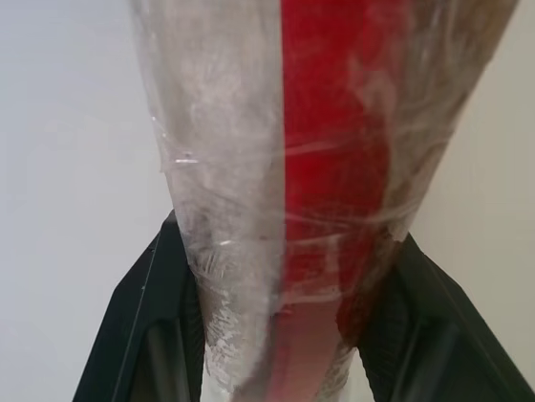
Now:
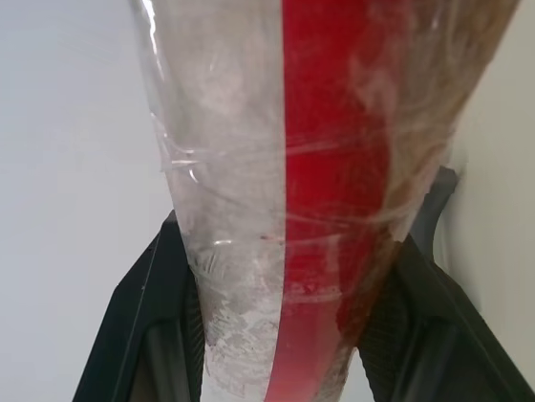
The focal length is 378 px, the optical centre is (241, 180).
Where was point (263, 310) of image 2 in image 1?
moved
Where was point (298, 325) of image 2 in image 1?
moved
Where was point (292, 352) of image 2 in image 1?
moved
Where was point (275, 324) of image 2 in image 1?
moved
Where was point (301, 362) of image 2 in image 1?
moved
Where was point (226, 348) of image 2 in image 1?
moved
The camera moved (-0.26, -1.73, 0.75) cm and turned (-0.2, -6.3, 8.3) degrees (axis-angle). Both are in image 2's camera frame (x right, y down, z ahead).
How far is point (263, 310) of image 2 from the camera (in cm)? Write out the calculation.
Match in image 1: it moved, so can't triangulate
Depth by eye ≈ 7.0 cm
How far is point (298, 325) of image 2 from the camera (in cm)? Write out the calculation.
Match in image 1: it moved, so can't triangulate
Depth by eye ≈ 6.8 cm
